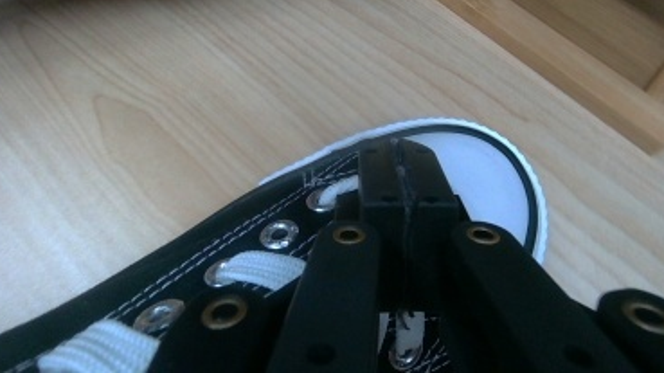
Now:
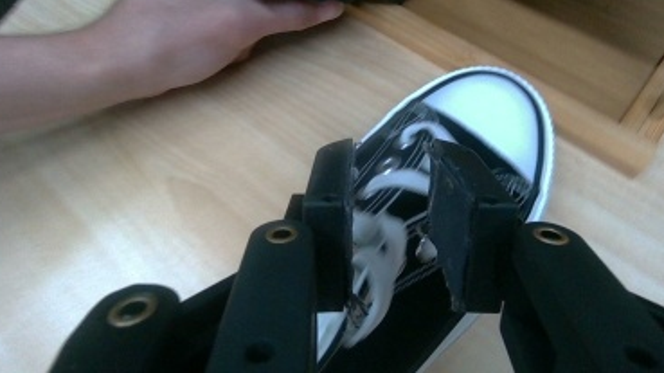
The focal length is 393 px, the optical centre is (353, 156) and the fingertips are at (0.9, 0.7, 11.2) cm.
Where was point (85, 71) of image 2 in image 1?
out of view
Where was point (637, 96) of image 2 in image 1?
out of view
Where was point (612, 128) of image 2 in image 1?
[637, 96]
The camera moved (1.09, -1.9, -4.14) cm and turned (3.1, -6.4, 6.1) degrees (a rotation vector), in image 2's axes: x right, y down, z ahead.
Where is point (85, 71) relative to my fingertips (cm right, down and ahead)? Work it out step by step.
Same point in image 1: out of view, so can't triangulate
Depth ≈ 19.6 cm
Right of the camera = (x - centre x) × depth / focal length = (85 - 353) × 19.6 / 393 = -13.4 cm
Down from the camera = (y - centre y) × depth / focal length = (71 - 156) × 19.6 / 393 = -4.2 cm
From the fingertips = (right, down, depth) - fingertips = (-13.4, -4.2, 19.6) - (0.9, 0.7, 11.2) = (-14.3, -4.9, 8.4) cm
Between the fingers? no
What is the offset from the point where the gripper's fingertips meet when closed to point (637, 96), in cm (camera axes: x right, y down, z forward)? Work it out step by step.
Same point in image 1: out of view, so can't triangulate
Depth ≈ 22.2 cm
Right of the camera ≈ 16.2 cm
Down from the camera ≈ -3.4 cm
From the fingertips = (right, down, depth) - fingertips = (16.2, -3.4, 22.2) - (0.9, 0.7, 11.2) = (15.3, -4.1, 11.0) cm
Between the fingers? no
